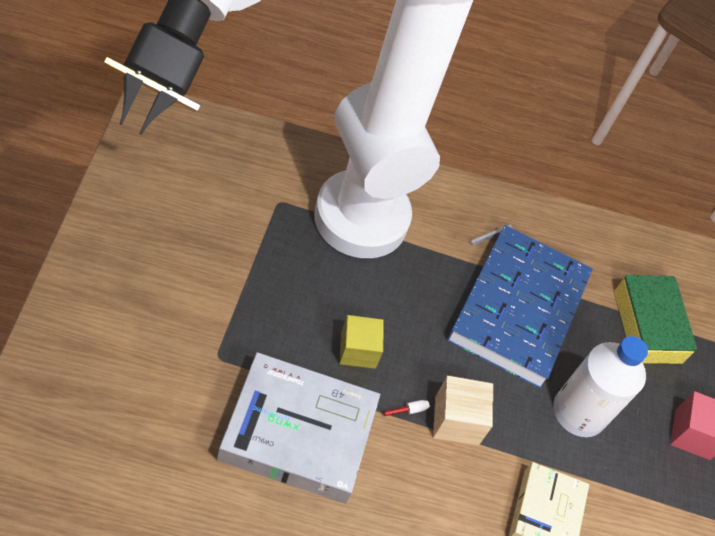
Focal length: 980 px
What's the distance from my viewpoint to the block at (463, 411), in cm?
109.3 cm.
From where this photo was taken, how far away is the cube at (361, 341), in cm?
113.0 cm.
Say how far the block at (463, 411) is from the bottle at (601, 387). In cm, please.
15.4 cm.
